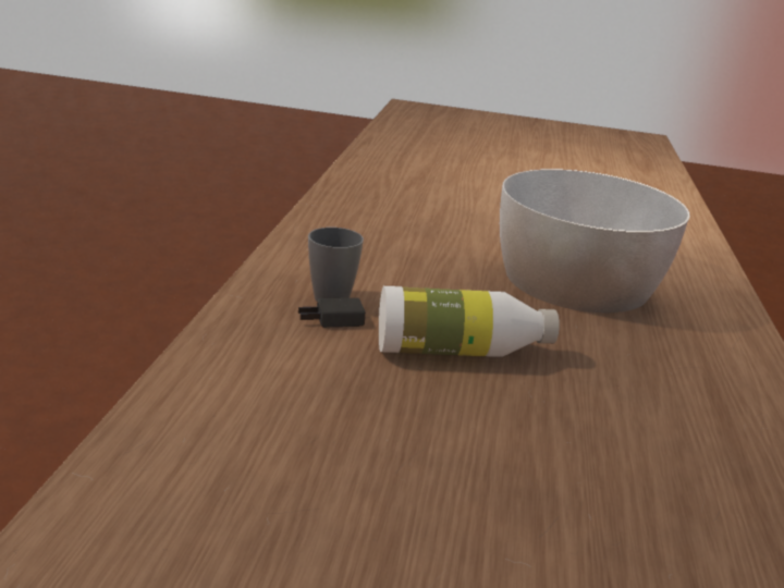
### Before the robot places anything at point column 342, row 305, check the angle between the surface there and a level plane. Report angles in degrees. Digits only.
1

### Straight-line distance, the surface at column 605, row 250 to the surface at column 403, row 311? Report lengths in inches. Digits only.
9

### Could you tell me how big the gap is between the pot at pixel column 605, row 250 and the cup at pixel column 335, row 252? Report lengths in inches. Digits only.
6

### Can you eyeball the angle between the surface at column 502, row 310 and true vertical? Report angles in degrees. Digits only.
52

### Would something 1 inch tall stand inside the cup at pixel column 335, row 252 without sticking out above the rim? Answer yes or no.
yes

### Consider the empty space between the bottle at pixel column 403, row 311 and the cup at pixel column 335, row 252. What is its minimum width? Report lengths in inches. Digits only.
2

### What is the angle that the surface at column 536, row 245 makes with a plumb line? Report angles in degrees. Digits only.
7

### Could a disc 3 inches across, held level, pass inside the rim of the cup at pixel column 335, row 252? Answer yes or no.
no

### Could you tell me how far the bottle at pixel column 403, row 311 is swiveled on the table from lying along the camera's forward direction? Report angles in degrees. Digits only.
83

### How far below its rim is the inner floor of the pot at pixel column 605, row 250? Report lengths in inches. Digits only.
4

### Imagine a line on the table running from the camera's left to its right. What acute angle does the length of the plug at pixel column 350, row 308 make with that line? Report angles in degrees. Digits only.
14

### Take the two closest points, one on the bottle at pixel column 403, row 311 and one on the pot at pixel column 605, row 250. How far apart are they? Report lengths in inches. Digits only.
3

